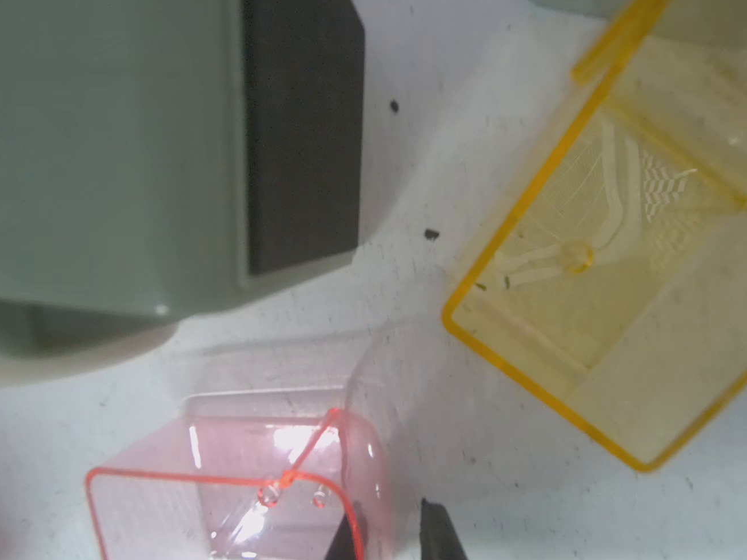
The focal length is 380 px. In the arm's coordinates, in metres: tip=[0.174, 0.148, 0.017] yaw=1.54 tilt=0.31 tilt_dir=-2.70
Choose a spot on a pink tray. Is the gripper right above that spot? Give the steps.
Pink tray: at (249, 479)
Spot straight below the gripper: (388, 489)
Gap right in the picture ≈ -0.039 m
Gap up in the picture ≈ 0.001 m
Picture right, in the arm's axes = (cos(yaw), sin(yaw)) = (cos(1.54), sin(1.54)) = (0.031, 1.000)
Picture up, in the arm's axes = (-sin(yaw), cos(yaw)) = (-1.000, 0.031)
Move = gap right * picture right + gap up * picture up = -0.039 * (0.031, 1.000) + 0.001 * (-1.000, 0.031) = (-0.002, -0.039) m
Target = tip + move = (0.174, 0.148) + (-0.002, -0.039) = (0.172, 0.109) m
Distance to move = sqrt((-0.002)^2 + (-0.039)^2) = 0.039 m
Lined up (within 0.02 m)? 0.039 >= 0.02, so no
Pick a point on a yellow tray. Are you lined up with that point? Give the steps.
Yellow tray: at (658, 242)
Spot straight below the gripper: (388, 489)
Gap right in the picture ≈ 0.058 m
Gap up in the picture ≈ 0.064 m
Picture right, in the arm's axes = (cos(yaw), sin(yaw)) = (cos(1.54), sin(1.54)) = (0.031, 1.000)
Picture up, in the arm's axes = (-sin(yaw), cos(yaw)) = (-1.000, 0.031)
Move = gap right * picture right + gap up * picture up = 0.058 * (0.031, 1.000) + 0.064 * (-1.000, 0.031) = (-0.062, 0.060) m
Target = tip + move = (0.174, 0.148) + (-0.062, 0.060) = (0.112, 0.208) m
Distance to move = sqrt((-0.062)^2 + 0.060^2) = 0.086 m
Lined up (within 0.02 m)? 0.086 >= 0.02, so no
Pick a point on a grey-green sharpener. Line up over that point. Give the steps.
Grey-green sharpener: at (15, 139)
Spot straight below the gripper: (388, 489)
Gap right in the picture ≈ -0.035 m
Gap up in the picture ≈ 0.076 m
Picture right, in the arm's axes = (cos(yaw), sin(yaw)) = (cos(1.54), sin(1.54)) = (0.031, 1.000)
Picture up, in the arm's axes = (-sin(yaw), cos(yaw)) = (-1.000, 0.031)
Move = gap right * picture right + gap up * picture up = -0.035 * (0.031, 1.000) + 0.076 * (-1.000, 0.031) = (-0.077, -0.033) m
Target = tip + move = (0.174, 0.148) + (-0.077, -0.033) = (0.097, 0.115) m
Distance to move = sqrt((-0.077)^2 + (-0.033)^2) = 0.084 m
Already lined up (within 0.02 m)? 0.084 >= 0.02, so no
